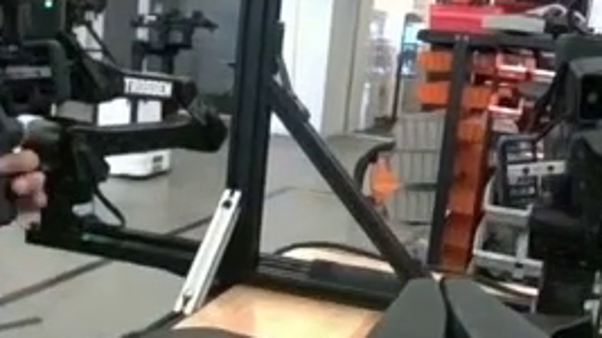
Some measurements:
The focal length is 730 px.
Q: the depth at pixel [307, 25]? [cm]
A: approximately 469 cm
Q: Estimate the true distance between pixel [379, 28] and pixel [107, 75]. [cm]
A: approximately 392 cm
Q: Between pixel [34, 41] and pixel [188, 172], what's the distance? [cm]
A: approximately 309 cm
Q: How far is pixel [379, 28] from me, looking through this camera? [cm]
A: approximately 466 cm
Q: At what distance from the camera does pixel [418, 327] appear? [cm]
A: approximately 8 cm
